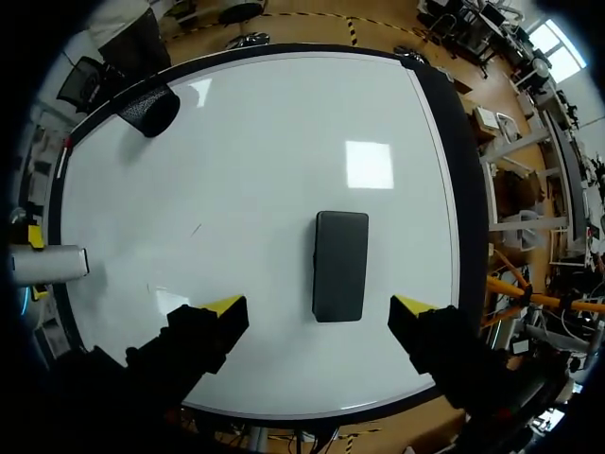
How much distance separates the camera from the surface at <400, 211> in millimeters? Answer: 228
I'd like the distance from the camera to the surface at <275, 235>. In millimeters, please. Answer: 218
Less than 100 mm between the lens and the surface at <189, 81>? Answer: Nope
